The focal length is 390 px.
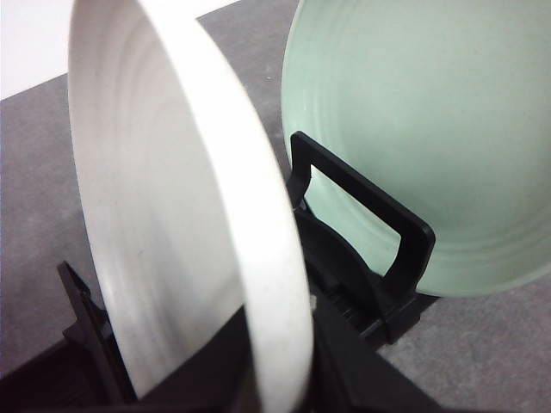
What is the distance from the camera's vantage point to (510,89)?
0.614ft

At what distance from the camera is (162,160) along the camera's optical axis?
18.2 centimetres

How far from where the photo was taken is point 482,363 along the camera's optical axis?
0.218m

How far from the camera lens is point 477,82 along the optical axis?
0.199 meters

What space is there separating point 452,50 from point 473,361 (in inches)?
6.68

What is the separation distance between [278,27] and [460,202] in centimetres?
37.9

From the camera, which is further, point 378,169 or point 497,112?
point 378,169

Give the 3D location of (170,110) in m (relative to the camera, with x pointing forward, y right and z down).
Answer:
(0.162, -0.048, -0.039)

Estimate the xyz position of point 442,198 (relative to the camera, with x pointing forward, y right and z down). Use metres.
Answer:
(0.223, 0.088, -0.004)

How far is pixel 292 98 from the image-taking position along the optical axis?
0.274m

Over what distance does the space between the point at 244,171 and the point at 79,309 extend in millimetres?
174

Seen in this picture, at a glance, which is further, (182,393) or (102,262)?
(102,262)

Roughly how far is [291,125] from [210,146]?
0.705 feet

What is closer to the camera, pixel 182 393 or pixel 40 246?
pixel 182 393

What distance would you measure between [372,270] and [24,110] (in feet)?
1.401

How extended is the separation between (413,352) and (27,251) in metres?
0.286

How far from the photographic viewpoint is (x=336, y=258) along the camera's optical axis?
0.244 m

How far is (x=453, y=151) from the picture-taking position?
0.215 m

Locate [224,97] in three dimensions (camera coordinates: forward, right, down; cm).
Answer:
(7.6, -1.2, -2.1)

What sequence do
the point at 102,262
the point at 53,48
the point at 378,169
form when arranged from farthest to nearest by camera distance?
the point at 53,48
the point at 378,169
the point at 102,262

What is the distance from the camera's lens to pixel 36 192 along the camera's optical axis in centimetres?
34.5

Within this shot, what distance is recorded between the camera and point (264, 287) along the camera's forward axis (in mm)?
70

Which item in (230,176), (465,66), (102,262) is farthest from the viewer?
(102,262)
